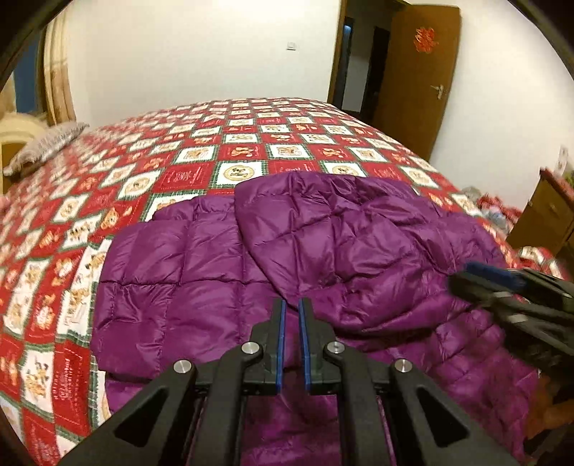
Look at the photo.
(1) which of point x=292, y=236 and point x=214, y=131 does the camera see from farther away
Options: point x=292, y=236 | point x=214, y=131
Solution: point x=214, y=131
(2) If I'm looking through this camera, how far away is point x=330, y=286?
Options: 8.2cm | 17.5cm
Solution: 17.5cm
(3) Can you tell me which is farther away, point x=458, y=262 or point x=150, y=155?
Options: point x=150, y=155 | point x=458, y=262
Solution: point x=150, y=155
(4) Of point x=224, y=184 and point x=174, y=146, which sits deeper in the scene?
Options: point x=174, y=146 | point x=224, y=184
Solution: point x=174, y=146
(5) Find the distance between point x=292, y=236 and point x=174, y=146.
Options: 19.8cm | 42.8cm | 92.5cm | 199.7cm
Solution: 42.8cm
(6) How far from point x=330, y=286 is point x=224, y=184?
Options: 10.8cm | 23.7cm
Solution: 23.7cm
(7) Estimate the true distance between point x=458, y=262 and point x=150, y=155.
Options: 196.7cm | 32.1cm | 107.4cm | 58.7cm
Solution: 58.7cm
